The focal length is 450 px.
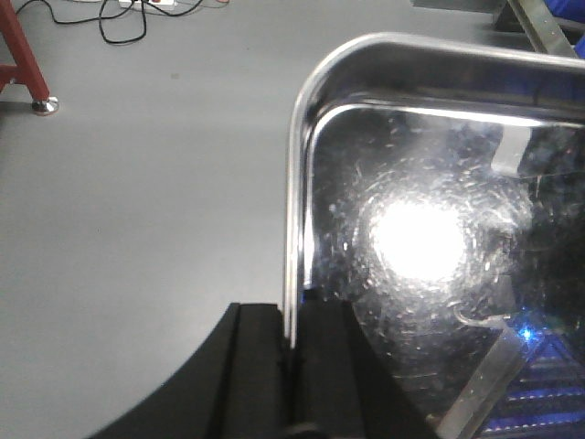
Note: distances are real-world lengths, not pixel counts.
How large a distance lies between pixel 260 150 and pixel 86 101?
631 mm

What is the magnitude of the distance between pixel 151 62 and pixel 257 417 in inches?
70.30

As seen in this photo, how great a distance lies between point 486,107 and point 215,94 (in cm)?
148.8

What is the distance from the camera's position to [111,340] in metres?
1.119

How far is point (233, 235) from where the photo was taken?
4.331 ft

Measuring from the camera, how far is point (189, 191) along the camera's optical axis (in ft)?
4.580

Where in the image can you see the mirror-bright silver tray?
[411,183]

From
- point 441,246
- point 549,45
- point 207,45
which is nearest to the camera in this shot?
point 441,246

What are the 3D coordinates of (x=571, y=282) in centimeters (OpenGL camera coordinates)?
(15.0, -4.3, -23.4)

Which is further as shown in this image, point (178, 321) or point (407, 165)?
point (178, 321)

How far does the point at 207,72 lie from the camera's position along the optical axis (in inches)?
67.31

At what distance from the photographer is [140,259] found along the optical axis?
1.251m

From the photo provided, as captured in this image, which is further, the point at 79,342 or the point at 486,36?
the point at 486,36

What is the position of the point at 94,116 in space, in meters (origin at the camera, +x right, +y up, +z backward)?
(-0.631, 0.280, -1.534)

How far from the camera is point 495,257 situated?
0.231 metres

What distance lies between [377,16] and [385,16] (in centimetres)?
4.1

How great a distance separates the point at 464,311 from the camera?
221 mm

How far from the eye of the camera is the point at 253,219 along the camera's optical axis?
4.449ft
